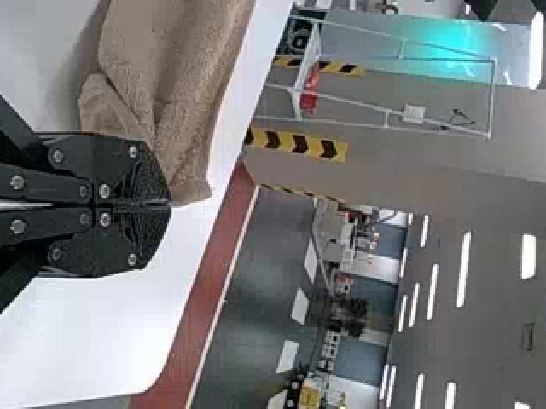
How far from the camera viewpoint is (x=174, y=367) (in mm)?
2476

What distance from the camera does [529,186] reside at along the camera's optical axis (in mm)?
2051

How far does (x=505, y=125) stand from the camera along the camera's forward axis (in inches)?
84.78

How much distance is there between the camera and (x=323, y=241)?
787.8cm

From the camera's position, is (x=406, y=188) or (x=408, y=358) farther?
(x=408, y=358)

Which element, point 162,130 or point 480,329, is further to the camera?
point 480,329

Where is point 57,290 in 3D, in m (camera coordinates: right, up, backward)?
(-0.174, -0.070, -0.308)

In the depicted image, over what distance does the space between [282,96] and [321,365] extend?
13194mm

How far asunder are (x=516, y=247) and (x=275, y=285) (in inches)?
115.12

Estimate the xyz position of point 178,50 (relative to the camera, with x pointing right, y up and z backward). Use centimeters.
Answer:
(-9.3, 15.2, -36.8)

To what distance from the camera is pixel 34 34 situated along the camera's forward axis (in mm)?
258

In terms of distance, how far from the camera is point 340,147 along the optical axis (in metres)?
2.319

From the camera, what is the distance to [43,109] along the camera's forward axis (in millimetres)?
274

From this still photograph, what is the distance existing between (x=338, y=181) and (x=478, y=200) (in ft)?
3.078

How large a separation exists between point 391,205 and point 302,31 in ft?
4.777

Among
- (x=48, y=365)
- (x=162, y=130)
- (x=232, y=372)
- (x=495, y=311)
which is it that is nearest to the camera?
(x=48, y=365)

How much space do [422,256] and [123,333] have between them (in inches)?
430.49

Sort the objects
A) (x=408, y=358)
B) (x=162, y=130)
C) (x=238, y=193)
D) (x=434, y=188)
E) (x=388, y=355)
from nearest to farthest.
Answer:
(x=162, y=130) → (x=434, y=188) → (x=238, y=193) → (x=408, y=358) → (x=388, y=355)

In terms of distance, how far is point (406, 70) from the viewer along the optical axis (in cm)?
247.3

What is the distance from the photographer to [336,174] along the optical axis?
2572 mm

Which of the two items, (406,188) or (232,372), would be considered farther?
(232,372)

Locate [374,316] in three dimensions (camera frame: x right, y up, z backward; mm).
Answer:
(3872, -4255, -13902)

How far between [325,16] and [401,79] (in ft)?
2.861
